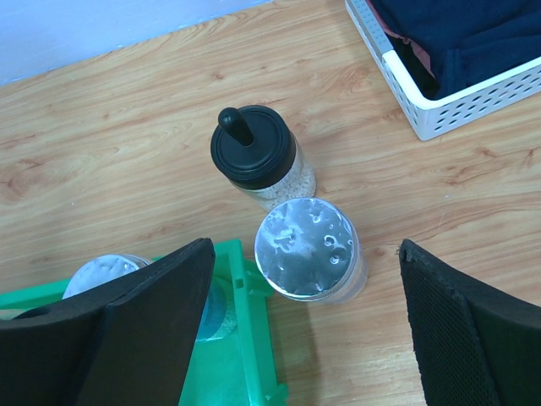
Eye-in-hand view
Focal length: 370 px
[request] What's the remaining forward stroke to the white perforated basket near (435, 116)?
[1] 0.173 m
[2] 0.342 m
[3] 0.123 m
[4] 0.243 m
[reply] 1
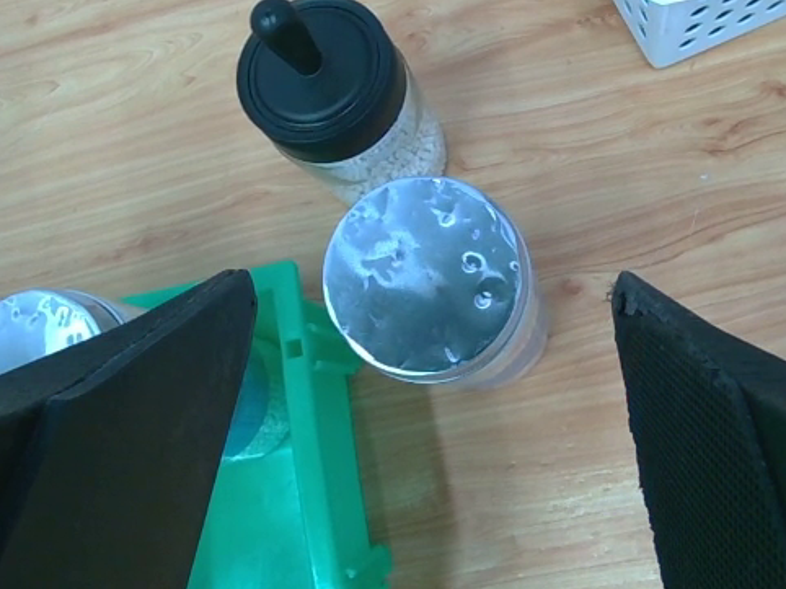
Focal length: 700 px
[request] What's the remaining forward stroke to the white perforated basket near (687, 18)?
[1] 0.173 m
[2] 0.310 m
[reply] 1
